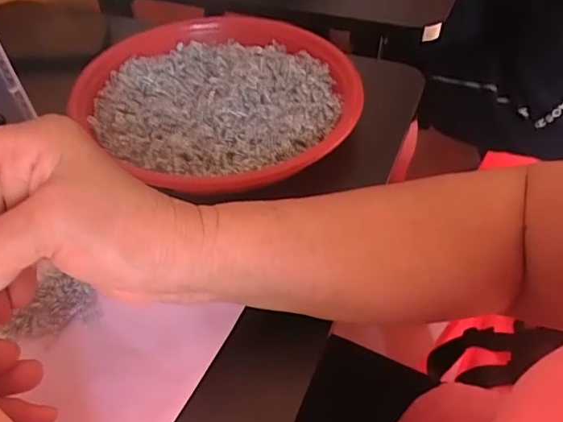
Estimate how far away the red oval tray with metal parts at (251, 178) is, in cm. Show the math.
Edge pixels: (69, 117), (355, 66)
True size ≈ 24.6 cm
Size in pixels = √((355 − 69)² + (117 − 66)²) = 291 px
Focal length ≈ 520 px
Distance = focal length × true size ÷ size in pixels = 520 × 24.6 ÷ 291 = 44.0 cm
